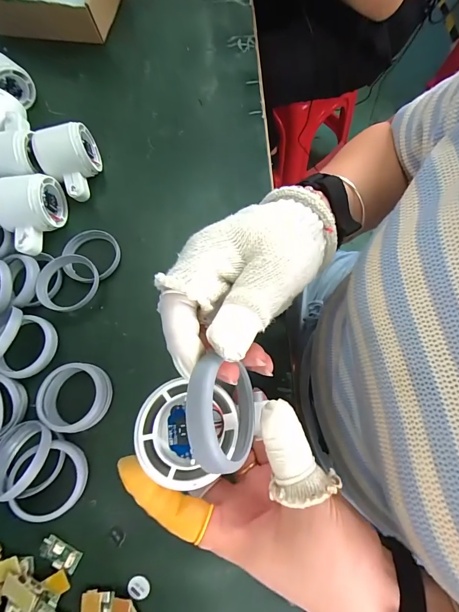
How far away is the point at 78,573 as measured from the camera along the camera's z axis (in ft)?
0.98

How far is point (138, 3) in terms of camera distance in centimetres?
50.4

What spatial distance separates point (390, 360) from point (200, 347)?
119 mm

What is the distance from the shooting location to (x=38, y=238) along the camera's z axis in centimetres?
37.1

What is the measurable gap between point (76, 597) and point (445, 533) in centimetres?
28.2

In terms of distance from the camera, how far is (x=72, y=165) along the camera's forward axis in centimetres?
37.6

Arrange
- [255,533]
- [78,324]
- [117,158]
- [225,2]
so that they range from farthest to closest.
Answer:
[225,2]
[117,158]
[78,324]
[255,533]

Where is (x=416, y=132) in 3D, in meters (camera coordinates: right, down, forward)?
(0.155, -0.143, 0.254)

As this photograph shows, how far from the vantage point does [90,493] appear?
0.32 meters

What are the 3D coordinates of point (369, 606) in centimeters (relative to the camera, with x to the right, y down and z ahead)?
(7.3, 15.3, 18.4)

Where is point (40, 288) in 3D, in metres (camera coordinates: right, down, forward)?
(-0.188, -0.020, 0.356)

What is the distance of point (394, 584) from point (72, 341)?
1.052 ft

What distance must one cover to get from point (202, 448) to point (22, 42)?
2.105 ft

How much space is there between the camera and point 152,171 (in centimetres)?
43.1

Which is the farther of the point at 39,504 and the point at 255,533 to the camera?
the point at 39,504

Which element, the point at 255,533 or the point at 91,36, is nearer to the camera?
the point at 255,533

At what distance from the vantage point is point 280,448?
0.626ft

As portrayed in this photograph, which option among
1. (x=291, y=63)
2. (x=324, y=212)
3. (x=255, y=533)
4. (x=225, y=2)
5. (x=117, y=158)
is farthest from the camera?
(x=291, y=63)

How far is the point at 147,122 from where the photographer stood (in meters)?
0.43

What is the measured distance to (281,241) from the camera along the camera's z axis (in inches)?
7.49

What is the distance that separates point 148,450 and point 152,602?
0.18 metres

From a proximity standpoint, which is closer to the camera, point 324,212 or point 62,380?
point 324,212

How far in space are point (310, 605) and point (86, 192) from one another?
0.41 meters
